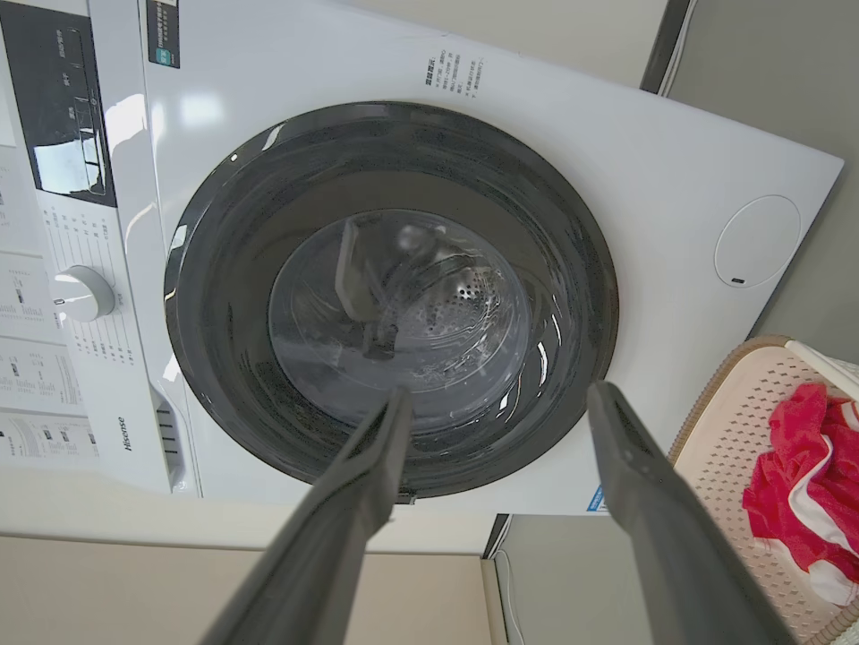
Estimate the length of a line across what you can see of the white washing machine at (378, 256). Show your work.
Physical size ≈ 92.5 cm
Endpoints: (48, 237), (778, 281)
Size in pixels = √((778 − 48)² + (281 − 237)²) = 731 px
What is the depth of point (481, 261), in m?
0.539
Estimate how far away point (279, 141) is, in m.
0.429
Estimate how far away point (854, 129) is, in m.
0.517
